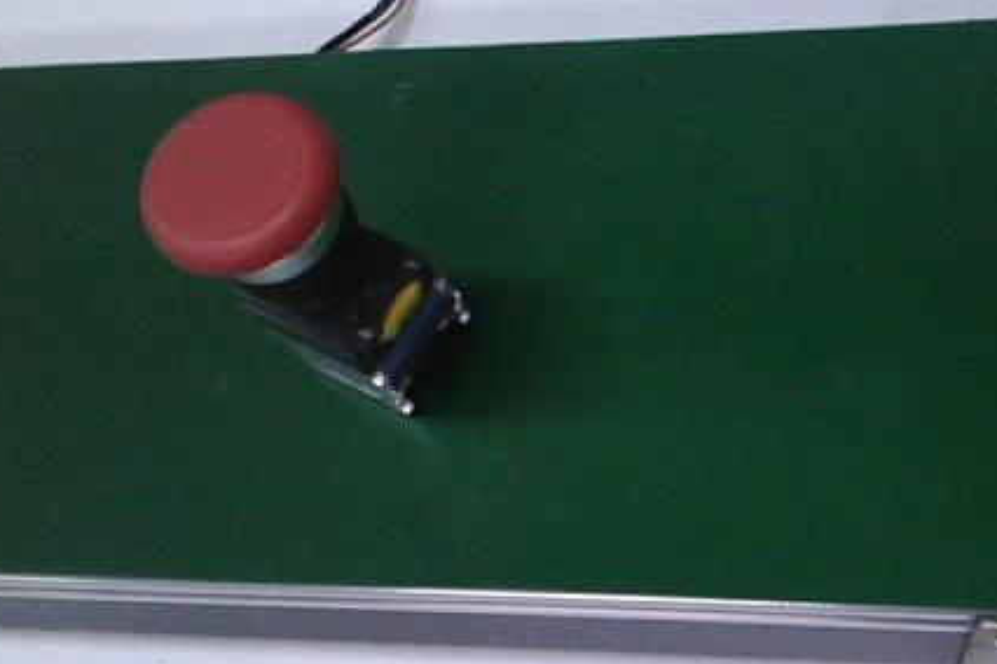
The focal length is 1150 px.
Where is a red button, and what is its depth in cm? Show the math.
Location: (242, 178)
Edges: (169, 255), (311, 113)
Apparent size = sqrt((311 - 169)**2 + (255 - 113)**2) = 201 px
Physical size ~ 3.5 cm
Distance = focal length * physical size / apparent size = 1150 * 3.5 / 201 = 20.0 cm
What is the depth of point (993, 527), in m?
0.24
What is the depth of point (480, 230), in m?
0.29
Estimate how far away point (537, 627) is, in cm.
27.9
